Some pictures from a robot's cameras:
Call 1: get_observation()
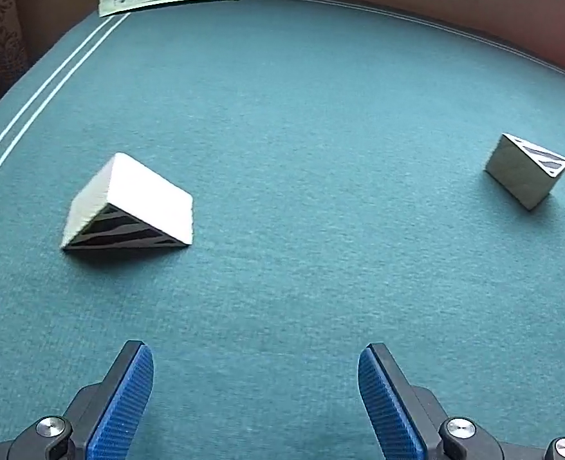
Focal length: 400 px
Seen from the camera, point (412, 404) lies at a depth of 8.5 centimeters.
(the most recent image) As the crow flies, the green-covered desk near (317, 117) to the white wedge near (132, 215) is 13.9 centimeters.
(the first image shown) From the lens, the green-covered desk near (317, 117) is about 23.9 centimeters away.
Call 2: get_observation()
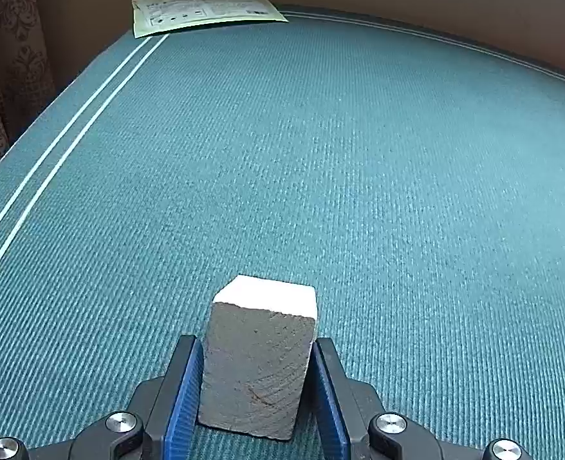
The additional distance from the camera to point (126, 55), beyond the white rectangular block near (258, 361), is 17.3 centimeters.
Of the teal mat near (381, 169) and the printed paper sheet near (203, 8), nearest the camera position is the teal mat.
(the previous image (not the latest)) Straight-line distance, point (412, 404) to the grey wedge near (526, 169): 18.3 centimeters.
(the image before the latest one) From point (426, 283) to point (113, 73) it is 24.7 centimeters.
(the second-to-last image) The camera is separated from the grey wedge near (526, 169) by 20.4 centimeters.
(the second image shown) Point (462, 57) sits 34.0 centimeters from the camera.
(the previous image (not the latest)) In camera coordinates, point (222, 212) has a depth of 18.1 centimeters.
